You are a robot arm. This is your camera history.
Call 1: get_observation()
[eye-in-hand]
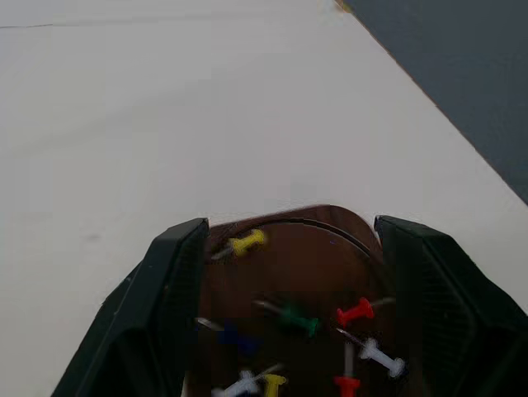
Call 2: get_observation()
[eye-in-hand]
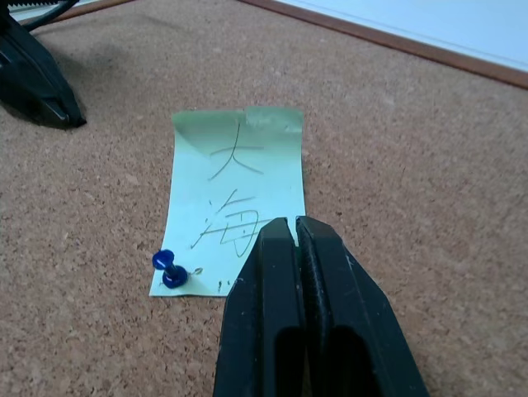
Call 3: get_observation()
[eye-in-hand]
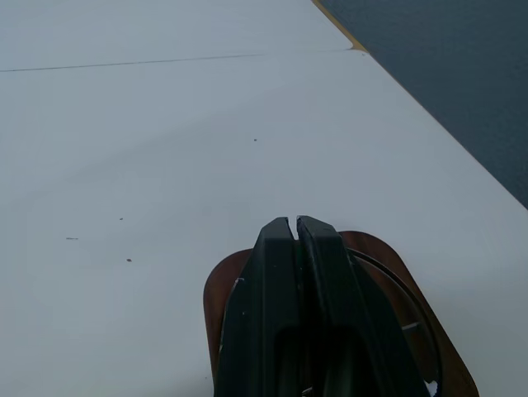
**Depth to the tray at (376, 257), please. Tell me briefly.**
Roughly 13.9cm.

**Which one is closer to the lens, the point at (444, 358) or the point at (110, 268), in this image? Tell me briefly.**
the point at (444, 358)

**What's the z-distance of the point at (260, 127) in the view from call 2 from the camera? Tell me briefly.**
About 13.6cm from the camera.

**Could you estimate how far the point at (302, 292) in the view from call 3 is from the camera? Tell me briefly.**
Depth: 6.5cm.

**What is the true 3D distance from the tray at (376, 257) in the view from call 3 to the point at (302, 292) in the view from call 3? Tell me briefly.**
About 8.5cm.

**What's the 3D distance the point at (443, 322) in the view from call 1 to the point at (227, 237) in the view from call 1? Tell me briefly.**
They're about 9.8cm apart.

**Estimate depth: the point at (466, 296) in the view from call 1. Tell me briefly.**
Roughly 6.2cm from the viewpoint.

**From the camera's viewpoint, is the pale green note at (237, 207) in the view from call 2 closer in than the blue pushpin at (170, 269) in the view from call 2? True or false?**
False.

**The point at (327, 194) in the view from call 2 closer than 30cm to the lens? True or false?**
True.

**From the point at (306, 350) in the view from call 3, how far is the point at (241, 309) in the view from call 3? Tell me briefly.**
The distance is about 1.5cm.

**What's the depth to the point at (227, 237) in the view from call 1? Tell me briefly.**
Estimated at 14.9cm.

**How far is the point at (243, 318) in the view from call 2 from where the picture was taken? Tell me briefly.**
Its depth is about 6.2cm.

